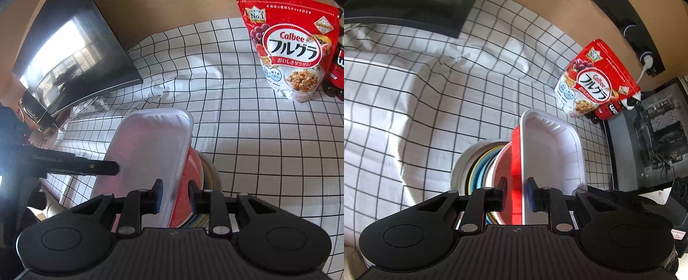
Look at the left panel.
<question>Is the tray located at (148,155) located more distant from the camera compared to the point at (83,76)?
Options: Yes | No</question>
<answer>No</answer>
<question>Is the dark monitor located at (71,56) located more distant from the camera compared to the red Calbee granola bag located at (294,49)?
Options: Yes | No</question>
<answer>Yes</answer>
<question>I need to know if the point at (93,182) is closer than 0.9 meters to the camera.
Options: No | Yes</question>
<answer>Yes</answer>
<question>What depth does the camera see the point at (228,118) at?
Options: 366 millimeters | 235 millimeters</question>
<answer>366 millimeters</answer>
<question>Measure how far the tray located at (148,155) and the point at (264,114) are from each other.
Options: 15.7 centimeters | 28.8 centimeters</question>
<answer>28.8 centimeters</answer>
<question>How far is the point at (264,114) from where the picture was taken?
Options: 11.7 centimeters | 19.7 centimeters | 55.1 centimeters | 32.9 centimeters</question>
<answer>32.9 centimeters</answer>
